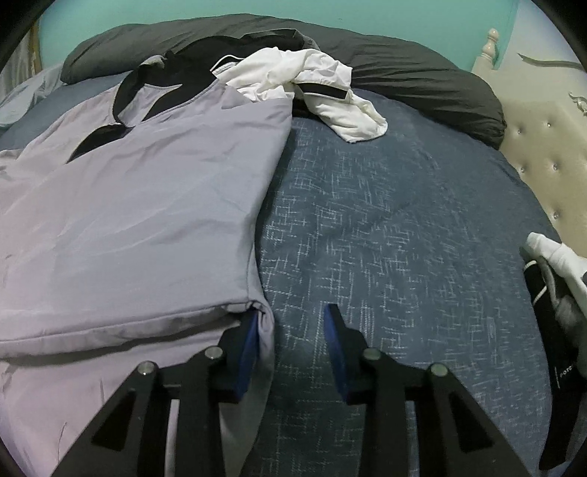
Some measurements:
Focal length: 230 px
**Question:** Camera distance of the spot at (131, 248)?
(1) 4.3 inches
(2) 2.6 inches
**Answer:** (1) 4.3 inches

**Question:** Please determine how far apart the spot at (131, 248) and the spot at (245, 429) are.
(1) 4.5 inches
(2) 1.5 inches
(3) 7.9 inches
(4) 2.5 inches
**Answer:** (1) 4.5 inches

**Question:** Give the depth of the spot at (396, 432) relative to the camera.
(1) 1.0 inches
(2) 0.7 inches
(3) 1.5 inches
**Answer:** (3) 1.5 inches

